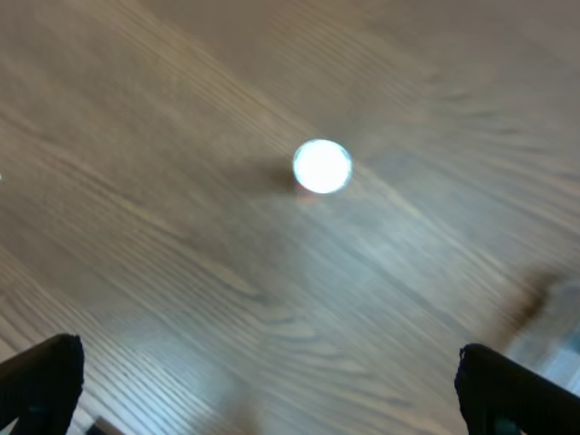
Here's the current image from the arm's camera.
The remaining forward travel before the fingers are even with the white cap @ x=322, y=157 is 18cm.
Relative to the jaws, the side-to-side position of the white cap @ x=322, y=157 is 3cm right.
